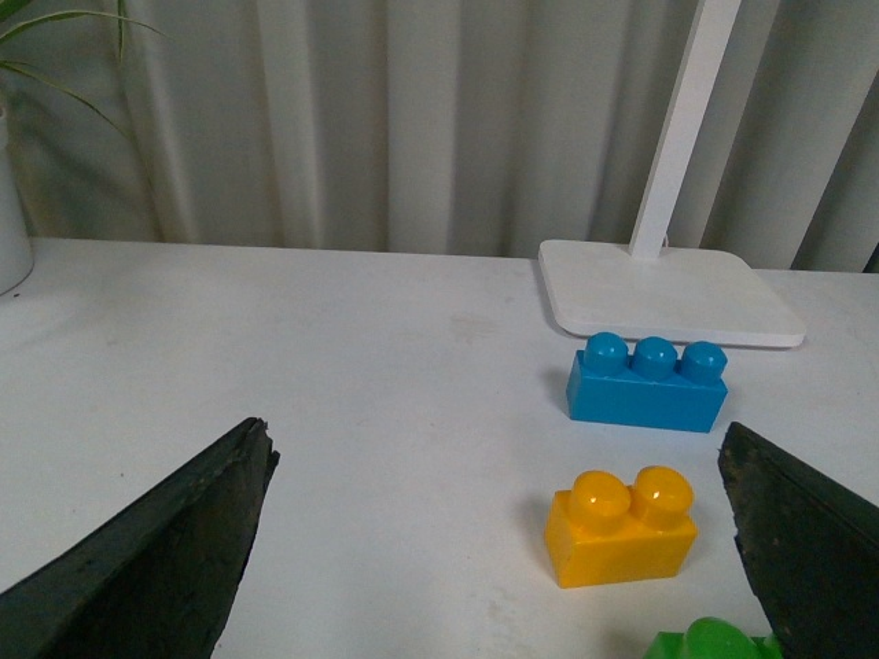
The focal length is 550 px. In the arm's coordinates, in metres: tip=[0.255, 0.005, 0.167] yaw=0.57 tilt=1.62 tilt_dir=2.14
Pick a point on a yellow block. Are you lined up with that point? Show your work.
Yellow block: at (621, 527)
Where the gripper would land if it went straight down: below the picture
Offset right in the picture ≈ 0.079 m
Offset up in the picture ≈ 0.104 m
Picture right, in the arm's axes = (cos(yaw), sin(yaw)) = (cos(0.57), sin(0.57)) = (0.842, 0.540)
Picture up, in the arm's axes = (-sin(yaw), cos(yaw)) = (-0.540, 0.842)
Move = offset right × picture right + offset up × picture up = 0.079 × (0.842, 0.540) + 0.104 × (-0.540, 0.842) = (0.010, 0.130) m
Target = tip + move = (0.255, 0.005) + (0.010, 0.130) = (0.265, 0.135) m
Length of the move = √(0.010² + 0.130²) = 0.130 m
Lined up (within 0.02 m)? 0.130 ≥ 0.02, so no
